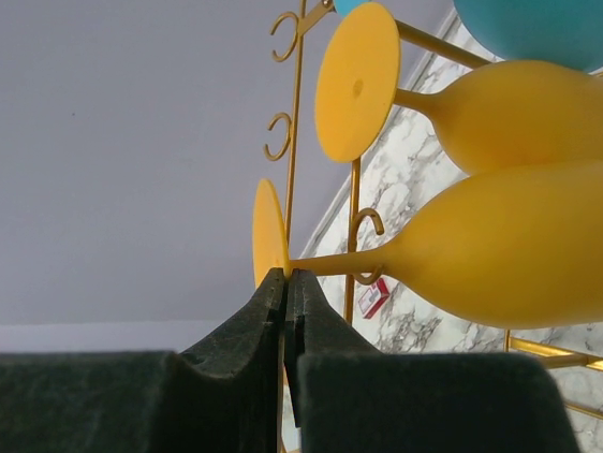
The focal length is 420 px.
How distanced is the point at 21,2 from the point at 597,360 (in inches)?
28.55

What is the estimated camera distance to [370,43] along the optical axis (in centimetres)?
18.7

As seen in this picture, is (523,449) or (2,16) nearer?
(523,449)

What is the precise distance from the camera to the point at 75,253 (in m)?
0.835

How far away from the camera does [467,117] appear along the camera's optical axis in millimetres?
206

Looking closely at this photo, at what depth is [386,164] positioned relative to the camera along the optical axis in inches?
29.18

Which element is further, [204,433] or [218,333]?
[218,333]

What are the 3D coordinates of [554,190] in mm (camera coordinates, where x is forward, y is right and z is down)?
(173, 106, -15)

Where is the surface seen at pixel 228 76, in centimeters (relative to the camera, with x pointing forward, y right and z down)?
(64.6, -11.2, -22.9)

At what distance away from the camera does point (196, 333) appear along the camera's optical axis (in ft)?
3.594

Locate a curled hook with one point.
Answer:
[370,213]

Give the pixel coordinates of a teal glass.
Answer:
[544, 10]

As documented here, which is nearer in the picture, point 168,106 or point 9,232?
point 168,106

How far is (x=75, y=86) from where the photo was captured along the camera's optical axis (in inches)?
23.54

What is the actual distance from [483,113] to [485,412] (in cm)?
20.0

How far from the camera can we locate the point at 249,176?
2.637ft

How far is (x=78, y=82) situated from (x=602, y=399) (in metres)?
0.734

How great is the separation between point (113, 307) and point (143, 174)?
411 mm

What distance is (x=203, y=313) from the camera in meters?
1.109
